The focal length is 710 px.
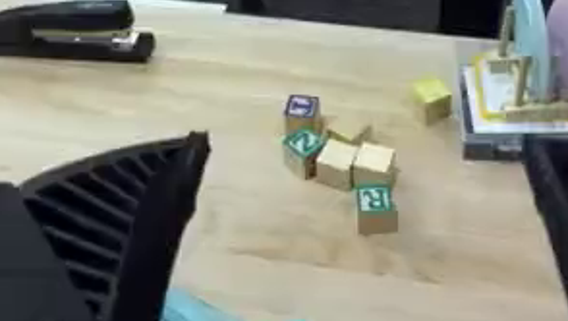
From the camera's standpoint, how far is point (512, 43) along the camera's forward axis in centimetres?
64.9

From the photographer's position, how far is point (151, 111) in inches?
28.34

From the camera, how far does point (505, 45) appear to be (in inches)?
25.38

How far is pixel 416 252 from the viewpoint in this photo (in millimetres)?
582

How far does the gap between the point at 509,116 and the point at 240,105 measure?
264 mm

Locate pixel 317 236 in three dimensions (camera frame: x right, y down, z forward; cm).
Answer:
(2.9, 6.3, 60.1)

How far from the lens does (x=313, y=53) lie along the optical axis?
762 millimetres

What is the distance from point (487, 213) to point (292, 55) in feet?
0.927

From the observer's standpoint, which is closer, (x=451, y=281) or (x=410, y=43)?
(x=451, y=281)

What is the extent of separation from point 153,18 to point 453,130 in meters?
0.376

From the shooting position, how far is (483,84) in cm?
65.4

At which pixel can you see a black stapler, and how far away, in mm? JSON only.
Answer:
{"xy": [66, 31], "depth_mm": 766}

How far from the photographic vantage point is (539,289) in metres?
0.550

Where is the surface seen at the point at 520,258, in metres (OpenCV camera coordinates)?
(0.192, 0.079, 0.570)

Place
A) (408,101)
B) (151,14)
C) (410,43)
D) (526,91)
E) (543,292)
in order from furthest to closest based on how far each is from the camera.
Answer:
1. (151,14)
2. (410,43)
3. (408,101)
4. (526,91)
5. (543,292)

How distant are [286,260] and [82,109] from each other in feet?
0.920

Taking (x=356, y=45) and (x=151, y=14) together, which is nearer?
(x=356, y=45)

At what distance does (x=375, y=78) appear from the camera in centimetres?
72.7
